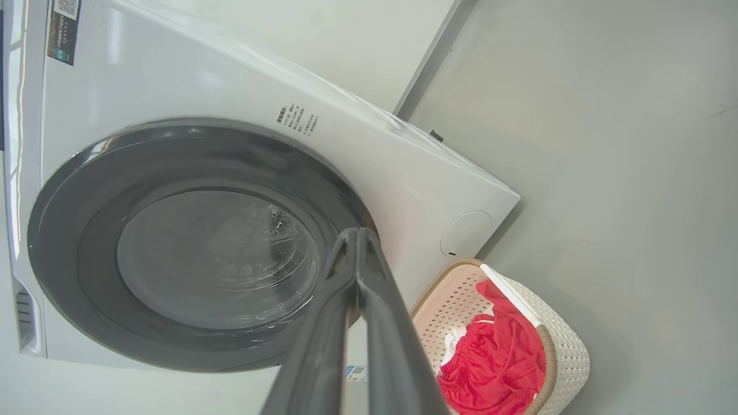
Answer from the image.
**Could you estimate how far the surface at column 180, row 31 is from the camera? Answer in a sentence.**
Along the camera's viewing axis, the surface at column 180, row 31 is 30.3 cm out.

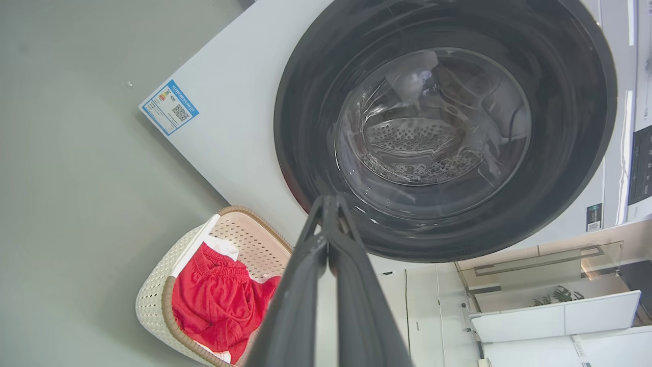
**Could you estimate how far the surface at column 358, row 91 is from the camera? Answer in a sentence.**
Along the camera's viewing axis, the surface at column 358, row 91 is 40.6 cm out.

